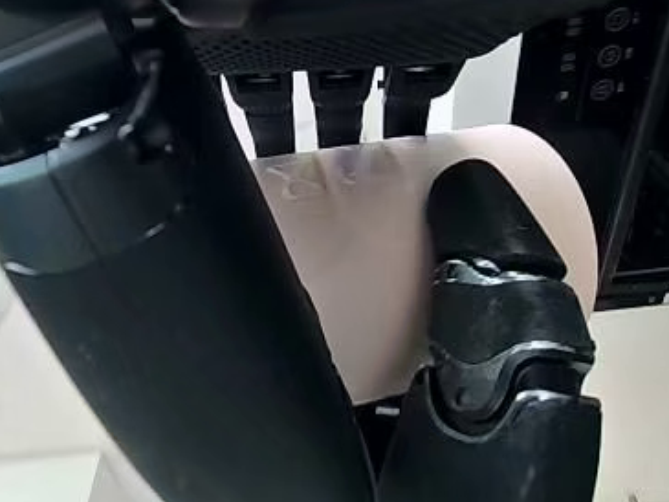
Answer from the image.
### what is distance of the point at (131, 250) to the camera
Looking through the camera, the point at (131, 250) is about 5.8 cm away.

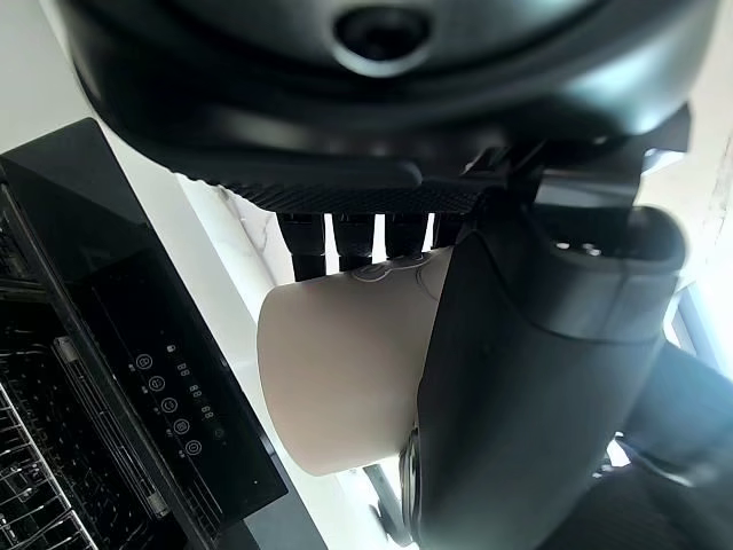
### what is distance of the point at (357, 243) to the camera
Looking through the camera, the point at (357, 243) is about 13.3 cm away.

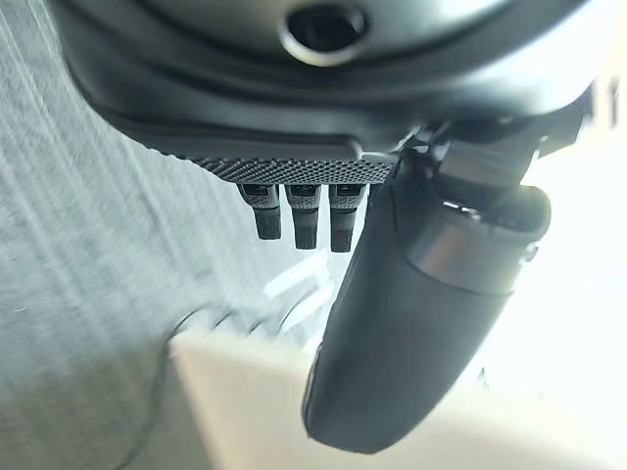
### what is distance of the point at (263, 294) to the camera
Looking through the camera, the point at (263, 294) is about 85.1 cm away.

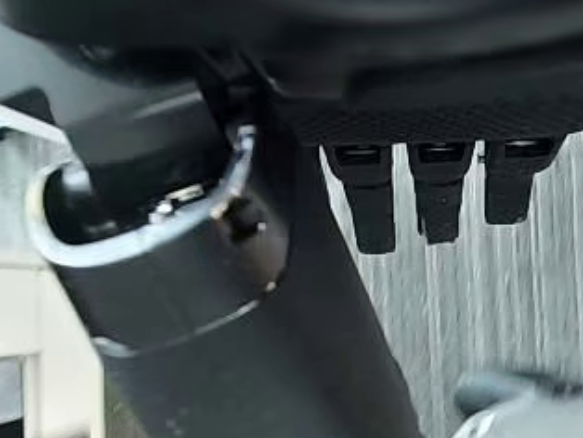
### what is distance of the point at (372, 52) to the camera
Looking through the camera, the point at (372, 52) is about 5.6 cm away.

